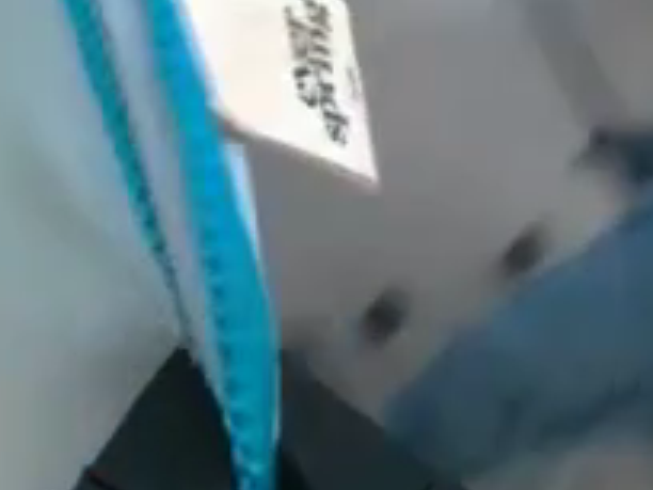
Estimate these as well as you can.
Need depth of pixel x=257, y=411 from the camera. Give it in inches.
Approximately 3.4 in
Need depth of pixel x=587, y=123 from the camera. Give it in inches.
Approximately 100.6 in
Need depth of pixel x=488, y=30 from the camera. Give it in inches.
Approximately 101.3 in
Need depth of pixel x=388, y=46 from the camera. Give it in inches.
Approximately 91.8 in
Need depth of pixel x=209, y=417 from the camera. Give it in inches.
Approximately 3.4 in
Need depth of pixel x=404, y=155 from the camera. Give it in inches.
Approximately 84.2 in
